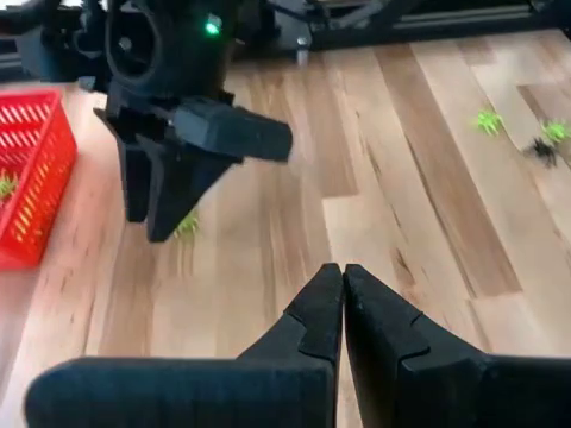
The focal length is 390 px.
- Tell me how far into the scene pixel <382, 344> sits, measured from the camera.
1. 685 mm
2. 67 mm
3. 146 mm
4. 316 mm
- 2
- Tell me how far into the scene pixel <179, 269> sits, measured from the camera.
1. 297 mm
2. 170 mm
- 1
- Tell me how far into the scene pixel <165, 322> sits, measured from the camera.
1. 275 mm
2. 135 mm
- 1
